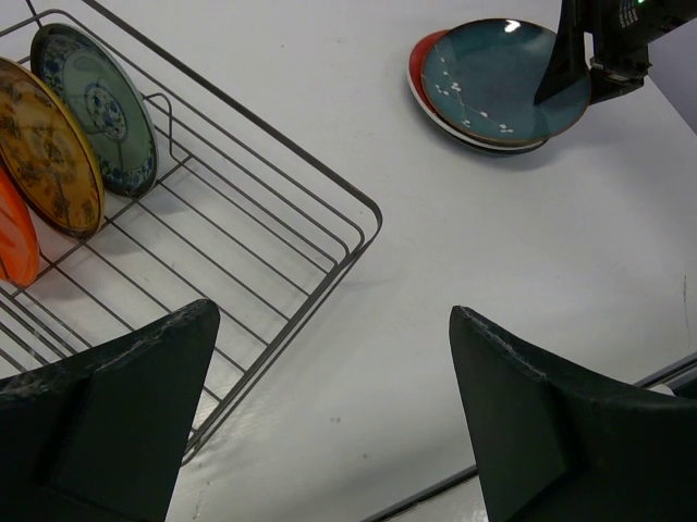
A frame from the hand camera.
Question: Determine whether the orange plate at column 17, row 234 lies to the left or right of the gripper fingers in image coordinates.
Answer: left

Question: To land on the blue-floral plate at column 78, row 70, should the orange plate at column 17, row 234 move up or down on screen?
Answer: up

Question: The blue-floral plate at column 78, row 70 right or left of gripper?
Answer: left

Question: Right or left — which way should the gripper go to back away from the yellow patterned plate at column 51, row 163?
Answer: right

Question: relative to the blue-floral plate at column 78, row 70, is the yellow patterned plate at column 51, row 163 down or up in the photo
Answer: down

